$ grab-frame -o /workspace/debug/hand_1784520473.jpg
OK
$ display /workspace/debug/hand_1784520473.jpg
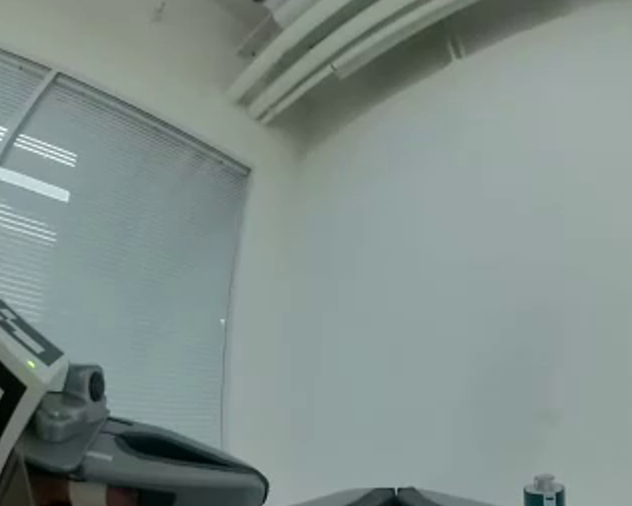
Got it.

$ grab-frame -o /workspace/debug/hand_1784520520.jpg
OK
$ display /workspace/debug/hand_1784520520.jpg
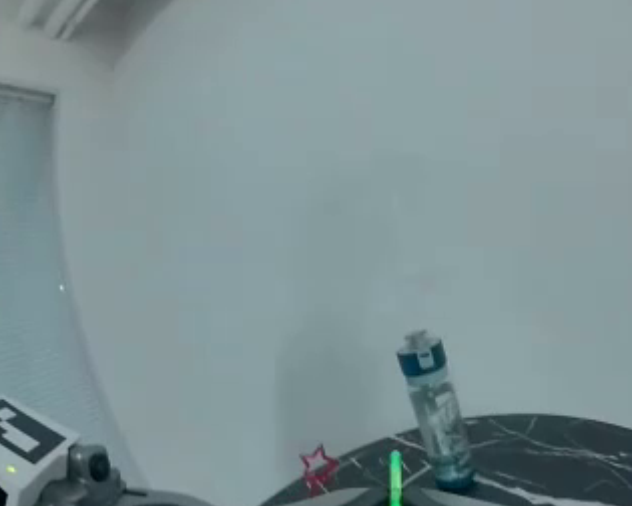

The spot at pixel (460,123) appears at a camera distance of 676 mm.
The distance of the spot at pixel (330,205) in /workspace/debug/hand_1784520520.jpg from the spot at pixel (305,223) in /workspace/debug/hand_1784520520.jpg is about 81 mm.
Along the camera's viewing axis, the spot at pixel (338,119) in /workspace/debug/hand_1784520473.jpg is 1875 mm out.
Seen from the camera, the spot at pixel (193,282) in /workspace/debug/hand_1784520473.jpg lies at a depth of 1373 mm.
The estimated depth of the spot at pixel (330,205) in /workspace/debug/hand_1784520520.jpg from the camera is 810 mm.
